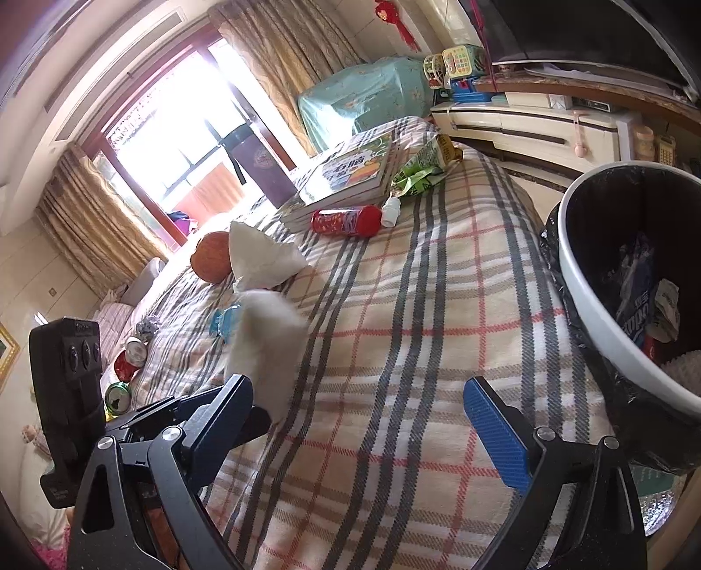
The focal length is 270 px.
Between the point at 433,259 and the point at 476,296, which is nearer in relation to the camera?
the point at 476,296

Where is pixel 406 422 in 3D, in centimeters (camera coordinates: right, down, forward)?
(2.5, 6.1, 12.4)

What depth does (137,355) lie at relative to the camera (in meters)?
0.383

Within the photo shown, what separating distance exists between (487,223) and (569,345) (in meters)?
0.111

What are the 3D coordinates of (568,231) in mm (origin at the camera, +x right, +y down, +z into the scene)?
(120, -40, 114)

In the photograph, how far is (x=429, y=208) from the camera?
232 mm

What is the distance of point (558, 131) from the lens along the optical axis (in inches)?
26.02

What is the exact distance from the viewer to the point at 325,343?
0.190m

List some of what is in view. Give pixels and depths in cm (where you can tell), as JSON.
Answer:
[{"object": "plaid blanket", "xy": [416, 351], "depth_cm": 15.1}, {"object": "black liner", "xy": [628, 427]}]

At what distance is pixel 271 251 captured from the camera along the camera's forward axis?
0.254 m

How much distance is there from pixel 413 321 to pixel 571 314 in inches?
3.71

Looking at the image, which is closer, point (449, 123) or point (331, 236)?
point (331, 236)

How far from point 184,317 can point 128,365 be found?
17.4 centimetres

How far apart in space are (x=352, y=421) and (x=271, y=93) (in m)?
2.547

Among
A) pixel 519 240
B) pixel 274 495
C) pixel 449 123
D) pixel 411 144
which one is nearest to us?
pixel 274 495

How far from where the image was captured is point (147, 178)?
8.400 feet

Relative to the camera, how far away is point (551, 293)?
117 mm

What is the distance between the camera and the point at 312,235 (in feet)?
1.093
